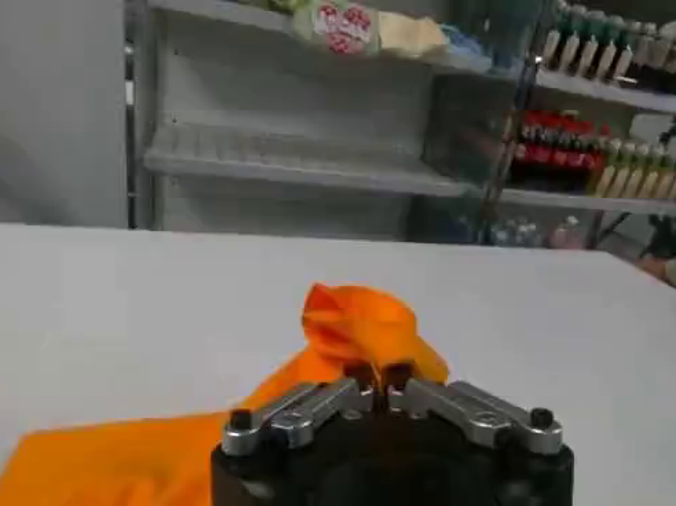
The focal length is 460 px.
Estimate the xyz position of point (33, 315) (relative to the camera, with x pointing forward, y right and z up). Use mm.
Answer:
(381, -253, -52)

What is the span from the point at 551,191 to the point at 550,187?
2.7 cm

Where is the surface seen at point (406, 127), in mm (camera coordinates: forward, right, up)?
(1647, 250, 456)

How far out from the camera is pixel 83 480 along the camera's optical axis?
0.243 m

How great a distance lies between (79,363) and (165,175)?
4.067 ft

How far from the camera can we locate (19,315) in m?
0.378

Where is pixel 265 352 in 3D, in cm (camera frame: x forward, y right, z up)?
(38.7, -6.2, -8.5)

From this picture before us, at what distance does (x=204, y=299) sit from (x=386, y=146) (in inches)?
51.88

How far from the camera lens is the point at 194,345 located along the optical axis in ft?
1.246

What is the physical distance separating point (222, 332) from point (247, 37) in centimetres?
123.8

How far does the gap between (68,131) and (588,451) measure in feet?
5.663

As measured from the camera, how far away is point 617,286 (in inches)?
26.35

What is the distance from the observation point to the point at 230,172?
1.184 meters

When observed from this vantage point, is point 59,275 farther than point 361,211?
No

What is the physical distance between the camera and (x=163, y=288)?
455mm

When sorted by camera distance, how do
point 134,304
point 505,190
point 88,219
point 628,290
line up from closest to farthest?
point 134,304, point 628,290, point 505,190, point 88,219

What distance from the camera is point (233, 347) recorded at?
1.274 ft

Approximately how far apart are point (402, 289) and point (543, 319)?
0.170m

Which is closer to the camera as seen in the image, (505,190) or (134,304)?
(134,304)

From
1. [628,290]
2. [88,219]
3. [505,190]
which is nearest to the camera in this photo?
[628,290]

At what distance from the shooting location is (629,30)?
1.390 m

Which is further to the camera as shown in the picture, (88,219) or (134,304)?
(88,219)

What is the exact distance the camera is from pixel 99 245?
1.689 feet
